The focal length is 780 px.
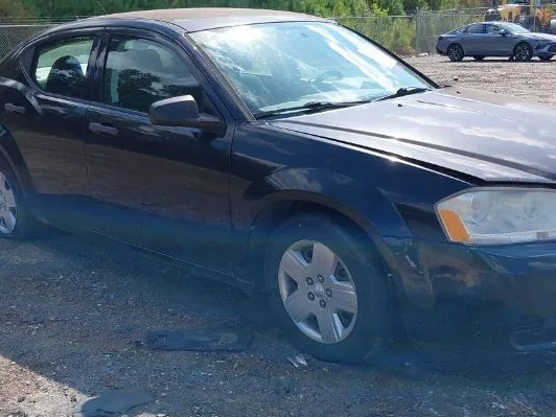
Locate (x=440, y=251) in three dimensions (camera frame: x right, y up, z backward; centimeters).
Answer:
(70, -18, -334)

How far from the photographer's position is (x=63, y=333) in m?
4.42

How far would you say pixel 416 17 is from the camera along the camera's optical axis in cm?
3310

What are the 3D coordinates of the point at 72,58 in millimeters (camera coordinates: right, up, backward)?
(-1366, 1001, -5252)

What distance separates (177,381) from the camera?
3.79 m

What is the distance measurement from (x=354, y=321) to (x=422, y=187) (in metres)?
0.72

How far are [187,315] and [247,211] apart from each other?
91cm

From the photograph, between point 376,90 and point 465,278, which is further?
point 376,90

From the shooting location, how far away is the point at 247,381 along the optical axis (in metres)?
3.76

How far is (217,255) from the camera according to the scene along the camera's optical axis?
4.25 meters

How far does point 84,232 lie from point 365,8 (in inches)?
1286

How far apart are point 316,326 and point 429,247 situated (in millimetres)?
814

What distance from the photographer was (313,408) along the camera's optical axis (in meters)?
3.48

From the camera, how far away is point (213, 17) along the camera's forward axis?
192 inches

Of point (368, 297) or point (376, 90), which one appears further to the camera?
point (376, 90)

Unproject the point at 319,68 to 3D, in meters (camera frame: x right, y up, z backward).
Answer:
(0.25, 0.84, -4.69)

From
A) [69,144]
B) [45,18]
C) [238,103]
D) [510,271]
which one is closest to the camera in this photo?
[510,271]

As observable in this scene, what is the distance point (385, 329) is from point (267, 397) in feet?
2.06

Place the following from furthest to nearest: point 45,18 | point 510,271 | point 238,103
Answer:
point 45,18
point 238,103
point 510,271

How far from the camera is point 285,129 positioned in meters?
3.95

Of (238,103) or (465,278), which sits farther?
(238,103)

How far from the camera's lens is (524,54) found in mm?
28262

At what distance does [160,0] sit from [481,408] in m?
30.9
